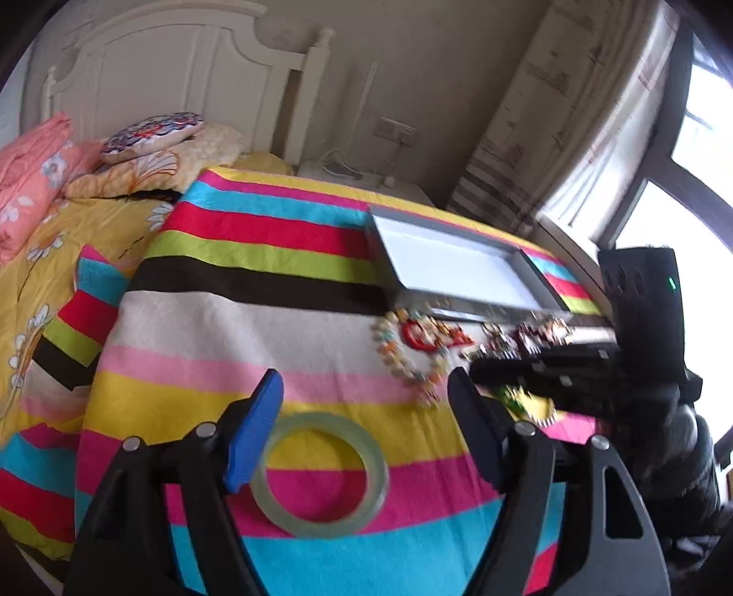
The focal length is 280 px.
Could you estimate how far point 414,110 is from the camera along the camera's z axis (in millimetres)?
938

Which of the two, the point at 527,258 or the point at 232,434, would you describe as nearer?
the point at 232,434

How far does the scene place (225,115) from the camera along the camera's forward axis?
0.812 m

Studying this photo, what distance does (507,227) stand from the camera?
0.793 m

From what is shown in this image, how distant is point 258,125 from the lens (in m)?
0.875

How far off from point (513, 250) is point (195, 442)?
520mm

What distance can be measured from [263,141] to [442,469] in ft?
3.780

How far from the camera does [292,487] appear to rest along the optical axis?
13.6cm

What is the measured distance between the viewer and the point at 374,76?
82.6 cm

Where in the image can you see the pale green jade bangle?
[321,475]

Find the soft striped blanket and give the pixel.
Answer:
[229, 320]

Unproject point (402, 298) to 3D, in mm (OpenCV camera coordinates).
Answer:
(33, -3, 255)

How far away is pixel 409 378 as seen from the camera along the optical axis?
0.724 ft

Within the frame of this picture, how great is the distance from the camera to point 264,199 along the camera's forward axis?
36.5cm

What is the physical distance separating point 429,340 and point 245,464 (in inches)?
8.12

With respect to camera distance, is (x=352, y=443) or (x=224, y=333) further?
(x=224, y=333)

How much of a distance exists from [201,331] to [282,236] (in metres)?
0.160

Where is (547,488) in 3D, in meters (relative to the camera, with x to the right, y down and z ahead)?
(0.044, 0.046, 0.047)

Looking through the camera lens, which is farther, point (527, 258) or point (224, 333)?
point (527, 258)
